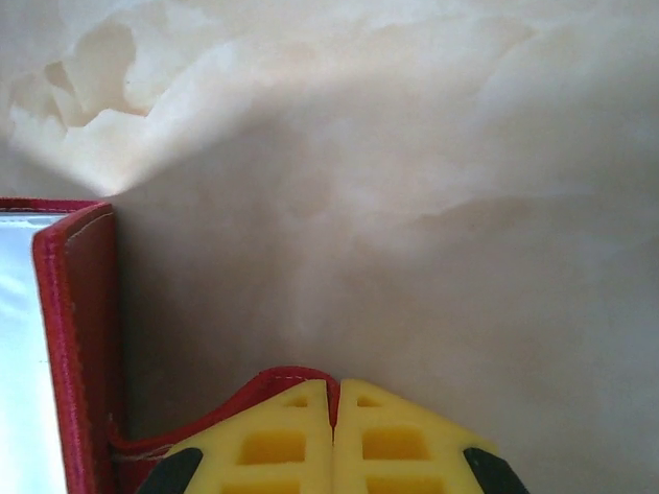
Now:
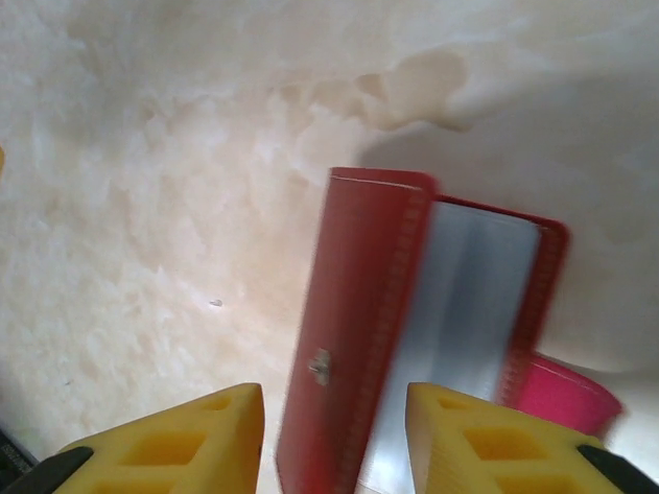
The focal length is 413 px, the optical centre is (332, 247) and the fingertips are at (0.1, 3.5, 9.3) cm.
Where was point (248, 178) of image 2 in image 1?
out of view
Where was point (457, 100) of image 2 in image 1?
[133, 78]
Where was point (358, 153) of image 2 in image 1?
[61, 157]
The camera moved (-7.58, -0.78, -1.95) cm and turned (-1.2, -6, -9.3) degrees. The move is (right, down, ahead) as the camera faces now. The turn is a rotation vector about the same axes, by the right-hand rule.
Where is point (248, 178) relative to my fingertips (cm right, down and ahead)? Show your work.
Match in image 1: out of view, so can't triangulate
Estimated depth: about 18.4 cm
Right of the camera = (x - centre x) * depth / focal length = (248 - 332) * 18.4 / 413 = -3.7 cm
Down from the camera = (y - centre y) * depth / focal length = (178 - 247) * 18.4 / 413 = -3.1 cm
From the fingertips = (right, down, depth) - fingertips = (-3.7, -3.1, 18.4) - (0.1, 3.5, 9.3) = (-3.8, -6.6, 9.1) cm
Is that point where the fingertips would close? no
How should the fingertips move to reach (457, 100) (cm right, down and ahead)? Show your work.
Match in image 1: (133, 78)
Lens distortion: small
Without the rotation = (133, 78) rotated by (1.2, 6, 9.3) degrees = (211, 49)
Parallax in x = 211 - 457 = -246 px
Pixels from centre = 211 - 332 = -121 px
Depth = (focal length * move right - pixels from centre * move ahead) / parallax = (413 * (-7.58) - (-121) * (-1.95)) / (-246) = (-3130.54 - 235.95) / (-246) = -3366.49 / (-246) = 13.7 cm
Right of the camera = (x - centre x) * depth / focal length = (457 - 332) * 13.7 / 413 = 4.1 cm
Down from the camera = (y - centre y) * depth / focal length = (100 - 247) * 13.7 / 413 = -4.9 cm
From the fingertips = (right, down, depth) - fingertips = (4.1, -4.9, 13.7) - (0.1, 3.5, 9.3) = (4.0, -8.4, 4.4) cm
Is that point where the fingertips would close? no
